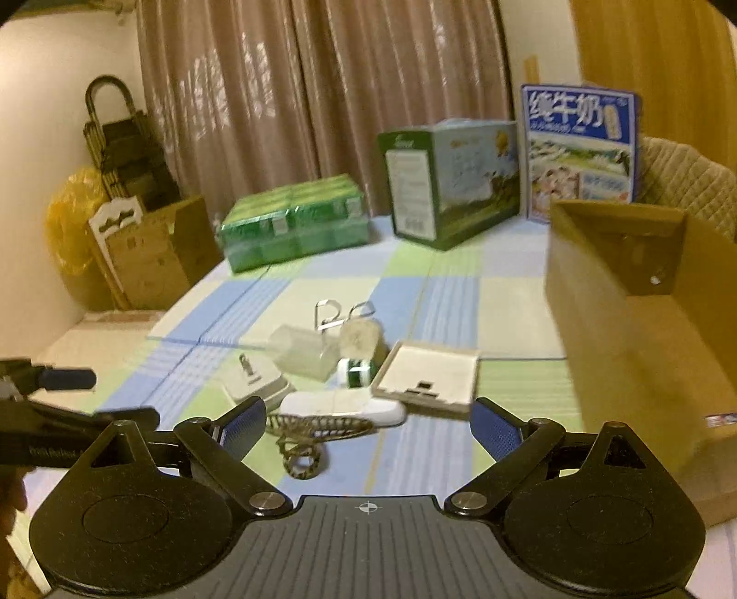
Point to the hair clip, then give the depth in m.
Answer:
[318,431], 0.280 m

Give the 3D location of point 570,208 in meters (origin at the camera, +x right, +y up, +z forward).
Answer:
(0.234, 0.129, 0.336)

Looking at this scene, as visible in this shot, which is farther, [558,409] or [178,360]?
[178,360]

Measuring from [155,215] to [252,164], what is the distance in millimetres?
647

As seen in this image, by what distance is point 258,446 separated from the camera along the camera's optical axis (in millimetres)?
284

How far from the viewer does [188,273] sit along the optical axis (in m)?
1.150

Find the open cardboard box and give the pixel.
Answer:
(645, 322)

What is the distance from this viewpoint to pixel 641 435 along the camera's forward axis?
134 mm

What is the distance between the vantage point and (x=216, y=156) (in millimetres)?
1560

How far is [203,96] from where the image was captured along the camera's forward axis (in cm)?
136.6

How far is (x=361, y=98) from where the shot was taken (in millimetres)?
1298

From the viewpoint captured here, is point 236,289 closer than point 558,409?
No

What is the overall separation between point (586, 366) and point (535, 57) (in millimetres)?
976

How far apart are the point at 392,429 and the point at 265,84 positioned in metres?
1.667

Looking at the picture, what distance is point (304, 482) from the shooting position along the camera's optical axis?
0.813 feet

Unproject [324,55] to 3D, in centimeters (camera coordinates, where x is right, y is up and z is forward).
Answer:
(-19.1, 115.7, 117.7)

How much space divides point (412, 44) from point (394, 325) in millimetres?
1378

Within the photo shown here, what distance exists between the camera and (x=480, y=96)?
1213 millimetres
